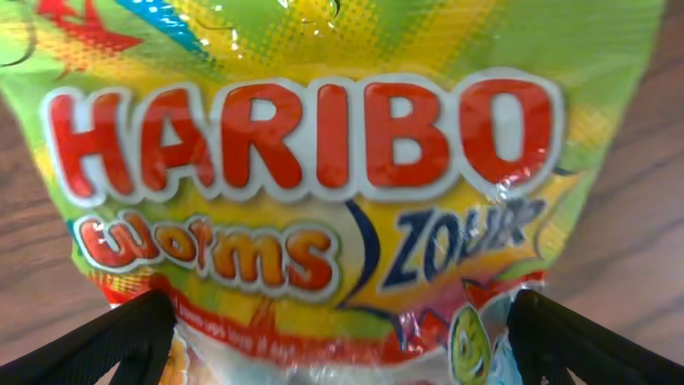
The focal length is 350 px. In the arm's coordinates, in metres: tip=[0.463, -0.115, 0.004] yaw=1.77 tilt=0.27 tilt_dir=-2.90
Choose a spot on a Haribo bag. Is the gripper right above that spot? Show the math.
Haribo bag: at (316, 158)
Spot straight below the gripper: (338, 318)
Gap right in the image ~ -0.004 m
Gap up in the image ~ 0.045 m
Image right, in the arm's axes = (cos(yaw), sin(yaw)) = (cos(1.77), sin(1.77)) = (-0.198, 0.980)
Image up, in the arm's axes = (-sin(yaw), cos(yaw)) = (-0.980, -0.198)
Move = gap right * image right + gap up * image up = -0.004 * (-0.198, 0.980) + 0.045 * (-0.980, -0.198) = (-0.043, -0.013) m
Goal = tip + move = (0.463, -0.115) + (-0.043, -0.013) = (0.420, -0.128) m
Length of the move = sqrt((-0.043)**2 + (-0.013)**2) = 0.045 m
Lined up (within 0.02 m)? 0.045 >= 0.02, so no
